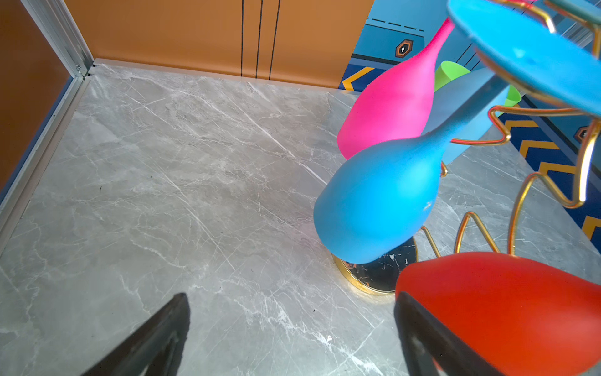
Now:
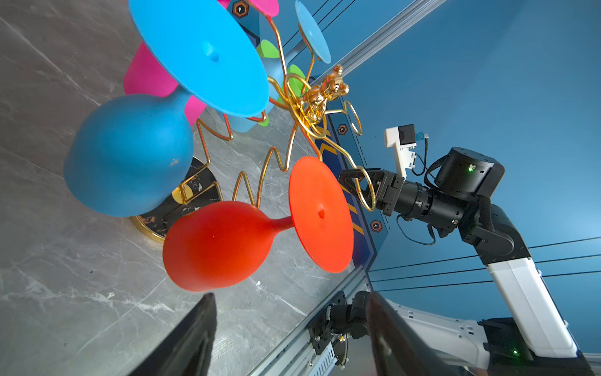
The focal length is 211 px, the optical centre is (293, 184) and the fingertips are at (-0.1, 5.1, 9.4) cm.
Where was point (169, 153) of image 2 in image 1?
[425, 195]
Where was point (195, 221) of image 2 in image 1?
[440, 273]
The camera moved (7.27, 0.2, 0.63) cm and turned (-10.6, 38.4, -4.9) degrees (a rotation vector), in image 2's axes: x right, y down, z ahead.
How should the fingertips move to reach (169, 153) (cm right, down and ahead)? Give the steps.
Match in image 1: (425, 195)
Lens distortion: small
Corrected for the turn = (425, 195) rotated by (10.6, -38.4, 4.9) degrees = (270, 160)
Shift in x = 270 − 169 = 101 px
Pixels from centre = 270 − 293 = -23 px
Depth = (focal length × move right − pixels from centre × move ahead) ÷ shift = (211 × 7.27 − (-23) × 0.63) ÷ 101 = (1533.97 − (-14.49)) ÷ 101 = 1548.46 ÷ 101 = 15.3 cm
Right of the camera = (x − centre x) × depth ÷ focal length = (169 − 293) × 15.3 ÷ 211 = -9.0 cm
Down from the camera = (y − centre y) × depth ÷ focal length = (153 − 184) × 15.3 ÷ 211 = -2.2 cm
Offset = (right, down, depth) − fingertips = (-9.0, -2.2, 15.3) − (-0.1, 5.1, 9.4) = (-8.9, -7.3, 5.9) cm
Between the fingers? no
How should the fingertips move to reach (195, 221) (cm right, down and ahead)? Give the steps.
Match in image 1: (440, 273)
Lens distortion: small
Corrected for the turn = (440, 273) rotated by (10.6, -38.4, 4.9) degrees = (272, 222)
Shift in x = 272 − 195 = 77 px
Pixels from centre = 272 − 293 = -21 px
Depth = (focal length × move right − pixels from centre × move ahead) ÷ shift = (211 × 7.27 − (-21) × 0.63) ÷ 77 = (1533.97 − (-13.23)) ÷ 77 = 1547.2 ÷ 77 = 20.1 cm
Right of the camera ≈ -9.3 cm
Down from the camera ≈ 3.3 cm
Offset = (right, down, depth) − fingertips = (-9.3, 3.3, 20.1) − (-0.1, 5.1, 9.4) = (-9.2, -1.8, 10.7) cm
Between the fingers? no
